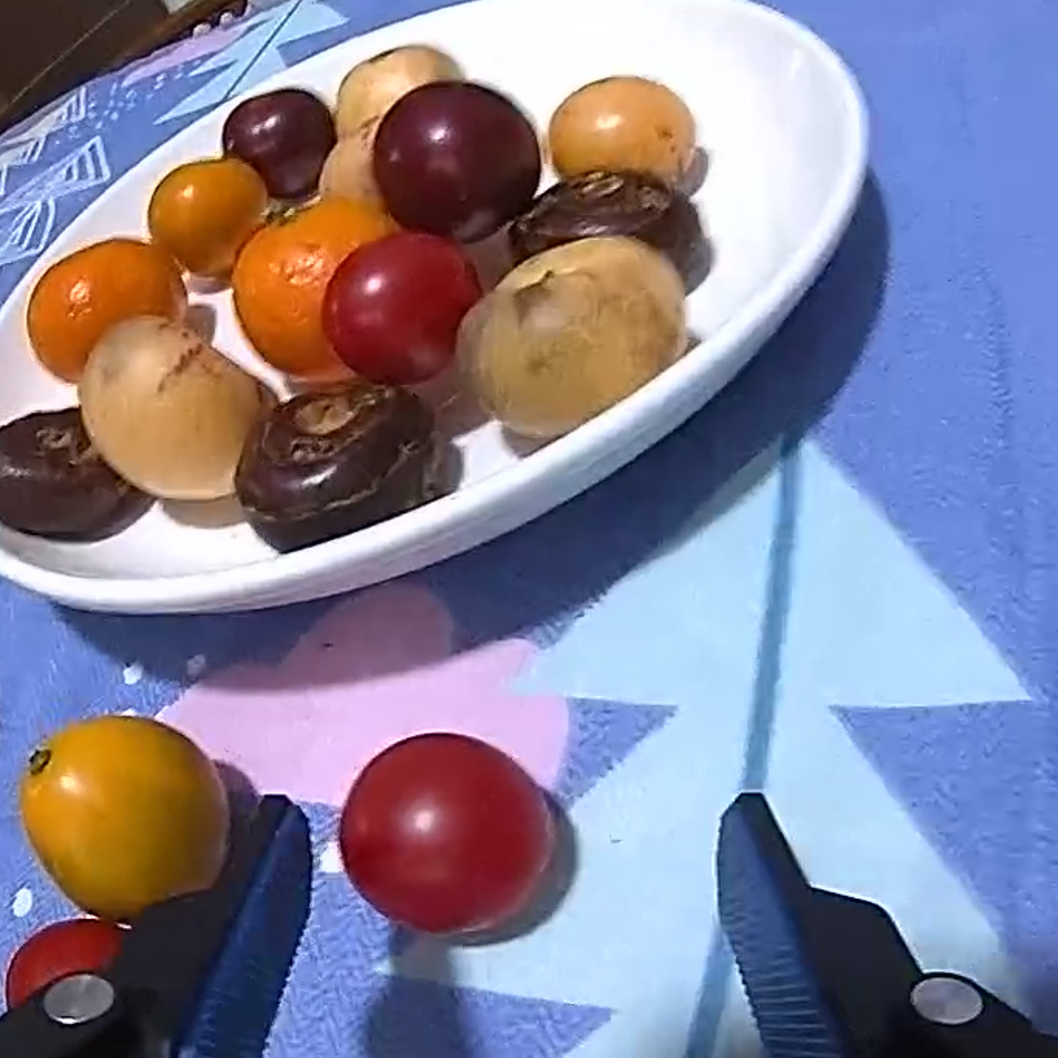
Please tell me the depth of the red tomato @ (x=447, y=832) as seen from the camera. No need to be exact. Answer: Approximately 0.13 m.
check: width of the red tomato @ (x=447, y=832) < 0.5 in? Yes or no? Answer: no
